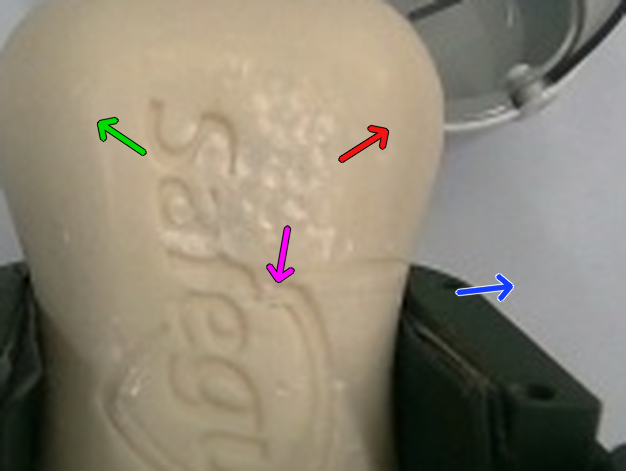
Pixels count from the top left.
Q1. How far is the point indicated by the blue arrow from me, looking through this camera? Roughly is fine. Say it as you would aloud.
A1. Twenty-two centimetres

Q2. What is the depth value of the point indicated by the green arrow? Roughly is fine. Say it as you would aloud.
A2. Eight centimetres

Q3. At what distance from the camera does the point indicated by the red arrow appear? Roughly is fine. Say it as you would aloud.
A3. Nine centimetres

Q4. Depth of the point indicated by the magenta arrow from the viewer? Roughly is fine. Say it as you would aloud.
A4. Eight centimetres

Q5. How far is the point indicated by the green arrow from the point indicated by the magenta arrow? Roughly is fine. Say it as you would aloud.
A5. Two centimetres

